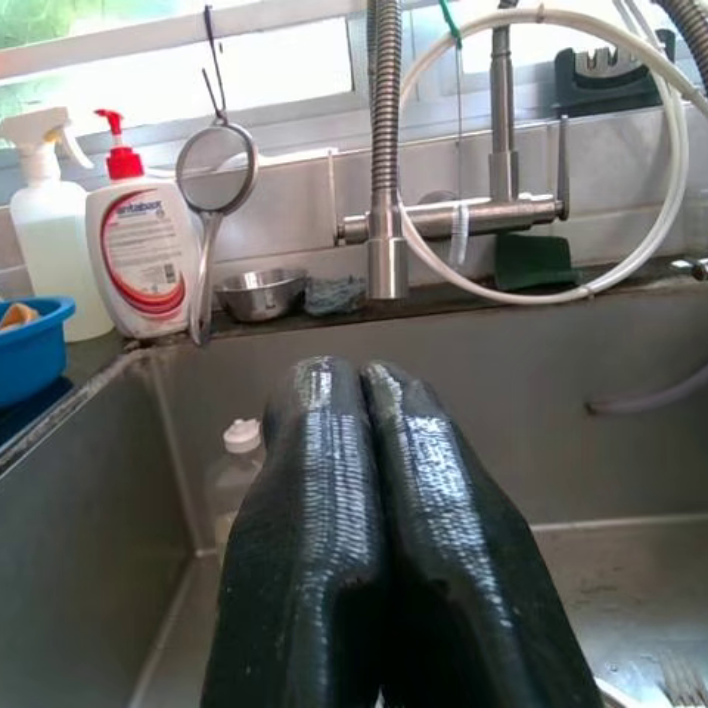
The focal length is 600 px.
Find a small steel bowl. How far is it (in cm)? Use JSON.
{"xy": [258, 295], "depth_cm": 50.4}
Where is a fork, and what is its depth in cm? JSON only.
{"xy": [685, 686], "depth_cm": 39.3}
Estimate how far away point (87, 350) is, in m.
0.52
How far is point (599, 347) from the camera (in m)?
0.49
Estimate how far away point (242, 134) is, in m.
0.51
